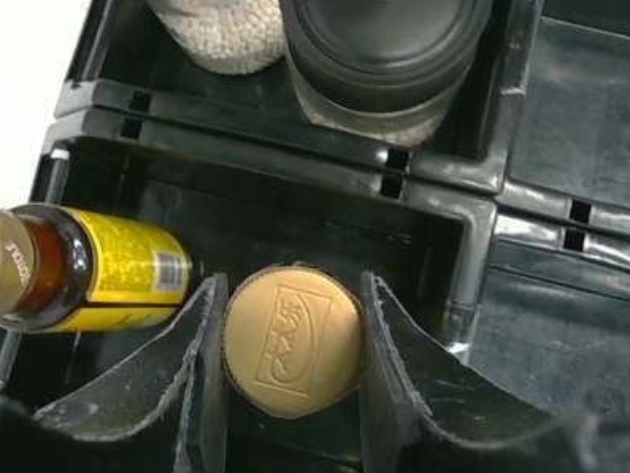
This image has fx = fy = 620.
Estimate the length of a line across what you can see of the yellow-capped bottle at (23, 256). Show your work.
Real size ≈ 3.5 cm
Edge pixels: (18, 330), (28, 205)
Size in the image = √((28 - 18)² + (330 - 205)²) = 125 px
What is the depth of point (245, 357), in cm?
12.3
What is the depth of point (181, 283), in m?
0.26
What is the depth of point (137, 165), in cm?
27.0
